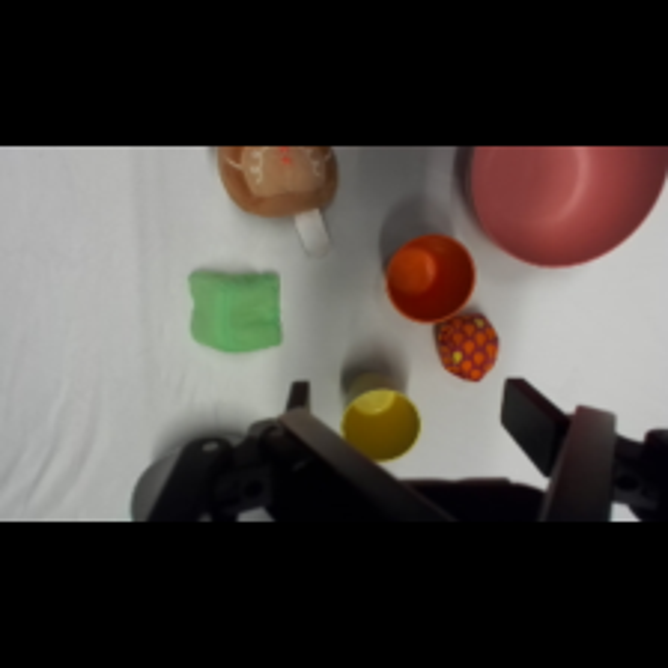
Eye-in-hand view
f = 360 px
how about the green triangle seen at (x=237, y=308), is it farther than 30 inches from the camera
no
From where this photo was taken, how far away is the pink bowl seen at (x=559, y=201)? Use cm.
37.5 centimetres
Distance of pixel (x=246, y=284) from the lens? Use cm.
37.1 centimetres
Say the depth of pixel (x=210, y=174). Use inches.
14.5 inches
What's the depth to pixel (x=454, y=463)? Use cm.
45.4 centimetres
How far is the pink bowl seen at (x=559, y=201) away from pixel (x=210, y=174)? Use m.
0.361 metres
